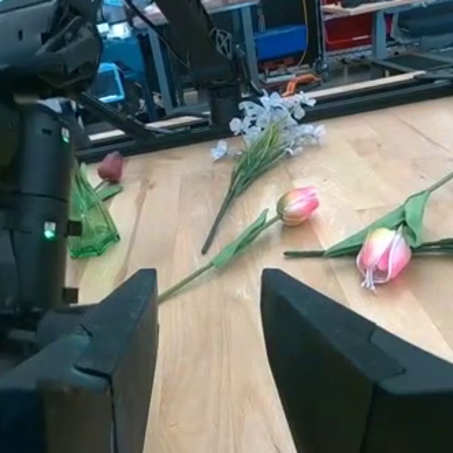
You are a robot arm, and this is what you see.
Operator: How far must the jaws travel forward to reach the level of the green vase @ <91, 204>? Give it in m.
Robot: About 0.357 metres along the axis.
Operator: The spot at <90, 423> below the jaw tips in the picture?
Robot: Yes.
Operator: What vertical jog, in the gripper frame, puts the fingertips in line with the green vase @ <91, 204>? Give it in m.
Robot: It's 0.110 metres down.
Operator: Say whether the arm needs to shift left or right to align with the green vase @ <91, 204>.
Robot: The answer is left.
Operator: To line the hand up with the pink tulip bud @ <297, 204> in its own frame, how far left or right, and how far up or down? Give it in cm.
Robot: Go 11.3 centimetres right and 9.3 centimetres down.
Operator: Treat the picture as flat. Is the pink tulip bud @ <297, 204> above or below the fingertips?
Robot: The pink tulip bud @ <297, 204> appears above the fingertips in the picture.
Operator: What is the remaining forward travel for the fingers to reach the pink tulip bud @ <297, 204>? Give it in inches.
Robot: Around 12.2 inches forward.
